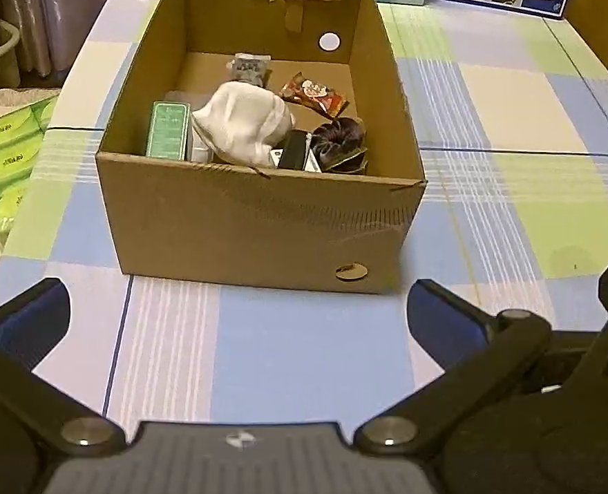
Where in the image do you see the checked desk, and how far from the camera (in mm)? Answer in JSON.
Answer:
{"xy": [495, 107], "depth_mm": 606}

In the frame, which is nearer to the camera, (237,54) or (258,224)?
(258,224)

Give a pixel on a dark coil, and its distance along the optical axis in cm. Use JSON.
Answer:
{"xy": [339, 141], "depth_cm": 47.9}

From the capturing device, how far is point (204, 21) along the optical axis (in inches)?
22.18

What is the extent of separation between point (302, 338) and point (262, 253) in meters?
0.074

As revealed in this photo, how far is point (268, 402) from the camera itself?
1.166 ft

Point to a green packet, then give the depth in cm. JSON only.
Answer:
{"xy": [168, 128], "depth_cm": 39.3}

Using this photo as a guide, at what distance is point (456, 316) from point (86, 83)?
1.833 ft

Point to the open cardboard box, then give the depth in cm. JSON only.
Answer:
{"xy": [253, 224], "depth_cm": 34.6}

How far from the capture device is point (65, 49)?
64.88 inches

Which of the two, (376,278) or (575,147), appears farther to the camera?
(575,147)

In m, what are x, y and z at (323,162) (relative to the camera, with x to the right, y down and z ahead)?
(0.018, -0.077, 0.466)

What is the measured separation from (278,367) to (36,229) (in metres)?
0.243

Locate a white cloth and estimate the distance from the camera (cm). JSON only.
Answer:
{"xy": [242, 127], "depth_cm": 45.8}

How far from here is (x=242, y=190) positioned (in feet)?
1.049

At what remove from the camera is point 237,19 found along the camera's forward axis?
0.562 m

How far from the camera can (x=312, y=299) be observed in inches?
16.20

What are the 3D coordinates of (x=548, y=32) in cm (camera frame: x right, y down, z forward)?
(43.3, -34.3, 75.8)

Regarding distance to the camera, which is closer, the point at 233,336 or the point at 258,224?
the point at 258,224

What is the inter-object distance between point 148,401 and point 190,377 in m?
0.035

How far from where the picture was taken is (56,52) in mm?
1647

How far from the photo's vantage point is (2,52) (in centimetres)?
136.9
